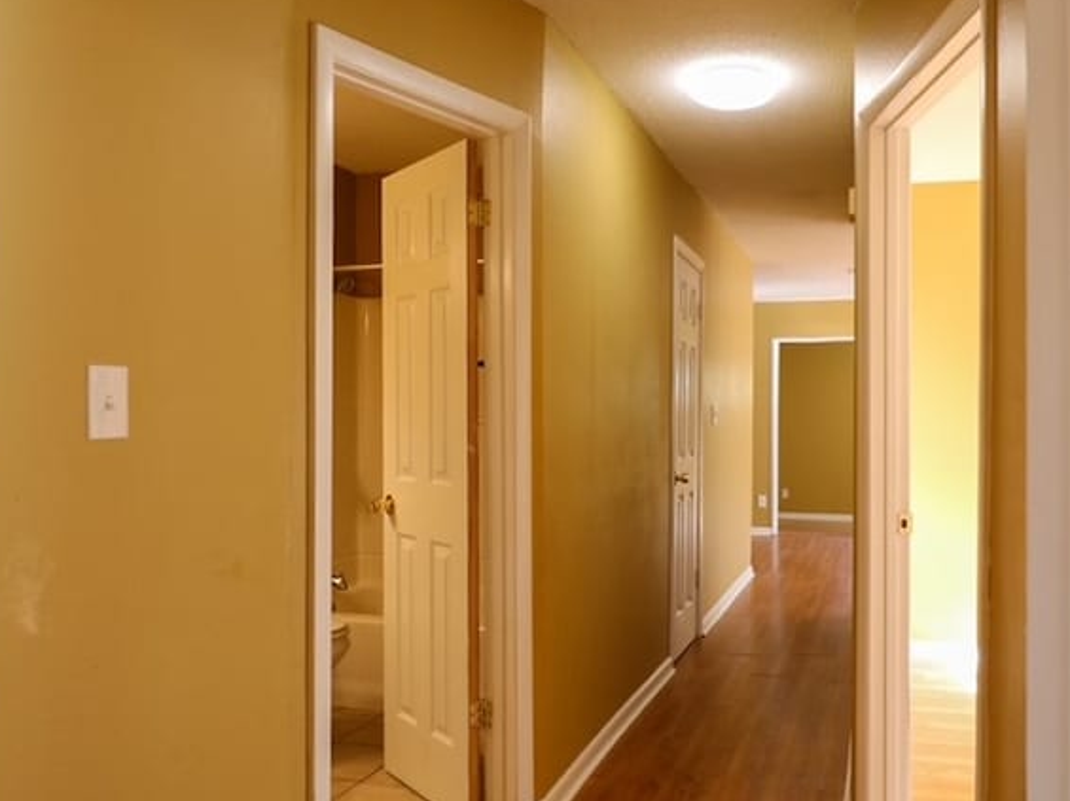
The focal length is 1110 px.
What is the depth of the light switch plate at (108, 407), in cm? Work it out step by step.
Edges: (108, 364), (108, 441)
Physical span ~ 12.4 cm
Apparent span = 441 - 364 = 77 px
Distance = focal length * physical span / apparent span = 1110 * 12.4 / 77 = 178.8 cm
